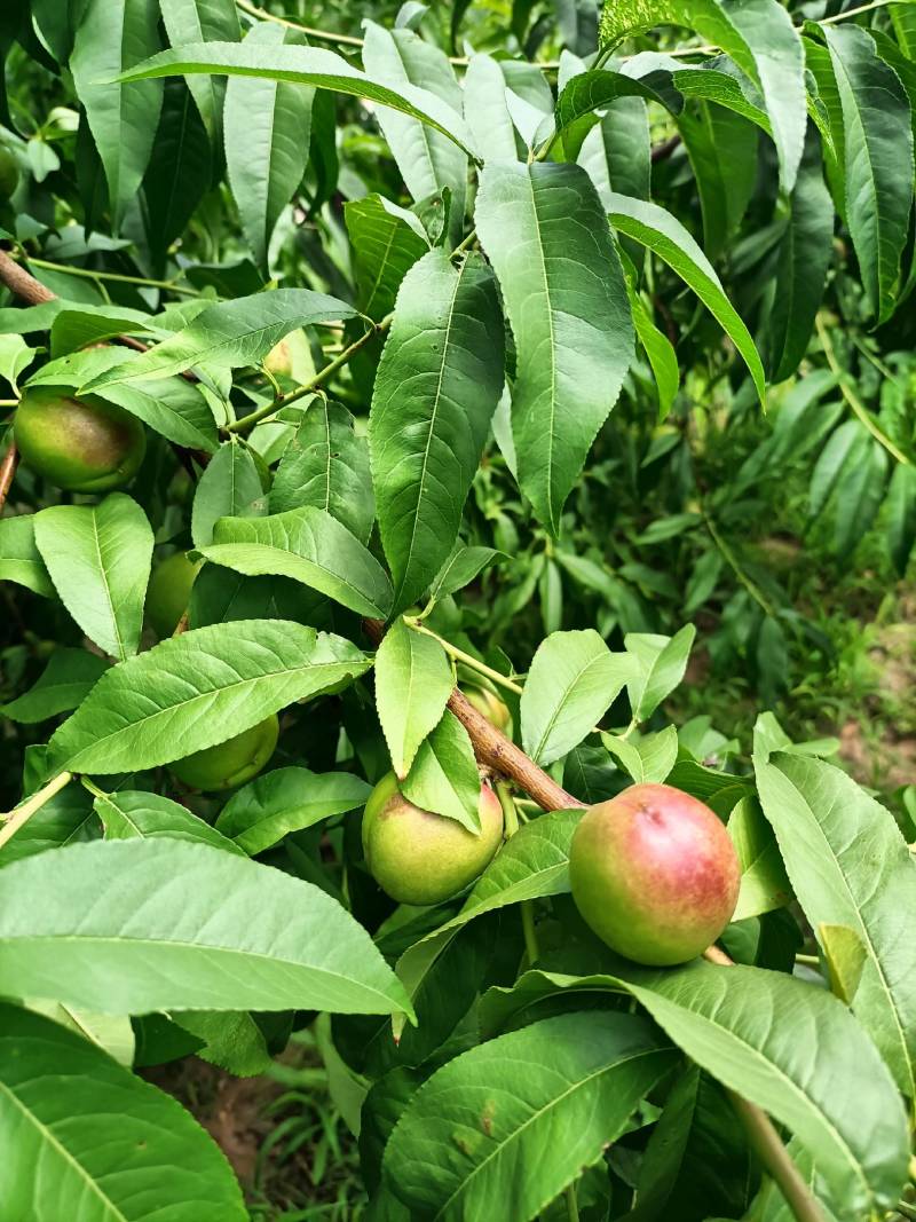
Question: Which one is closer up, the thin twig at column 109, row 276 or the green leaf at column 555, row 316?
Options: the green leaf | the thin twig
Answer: the green leaf

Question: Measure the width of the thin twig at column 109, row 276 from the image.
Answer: 0.4 cm

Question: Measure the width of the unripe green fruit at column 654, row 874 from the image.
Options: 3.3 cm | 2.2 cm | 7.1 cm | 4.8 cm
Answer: 4.8 cm

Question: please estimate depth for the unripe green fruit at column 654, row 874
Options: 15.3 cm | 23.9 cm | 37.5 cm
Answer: 37.5 cm

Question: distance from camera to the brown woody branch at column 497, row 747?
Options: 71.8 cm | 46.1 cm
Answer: 46.1 cm

